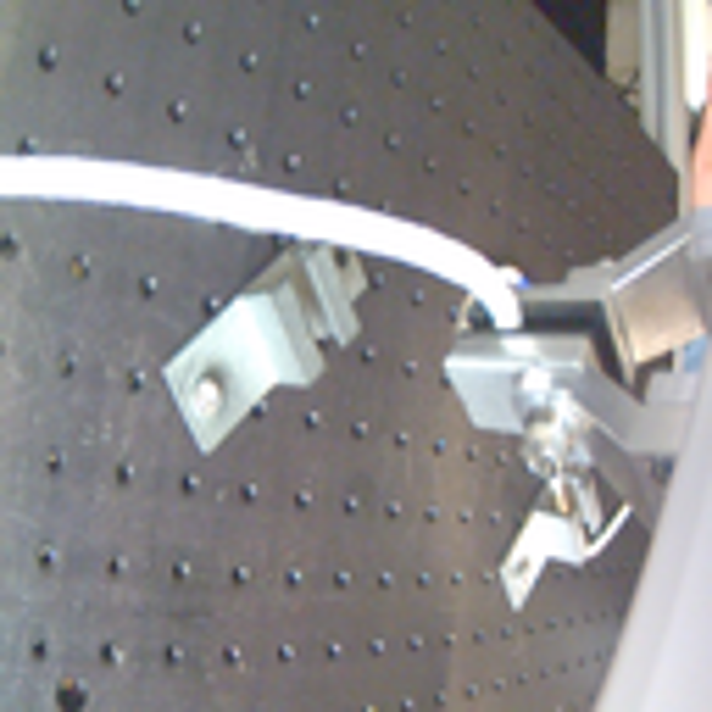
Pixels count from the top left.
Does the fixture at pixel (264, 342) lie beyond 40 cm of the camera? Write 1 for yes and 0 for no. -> 0
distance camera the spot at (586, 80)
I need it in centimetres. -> About 35.6 cm
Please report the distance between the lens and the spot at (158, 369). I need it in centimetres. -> About 19.5 cm
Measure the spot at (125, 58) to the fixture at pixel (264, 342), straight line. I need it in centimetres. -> About 9.1 cm
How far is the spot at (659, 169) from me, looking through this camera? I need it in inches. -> About 16.6 in
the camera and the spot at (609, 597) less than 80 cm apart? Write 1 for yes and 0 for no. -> 1
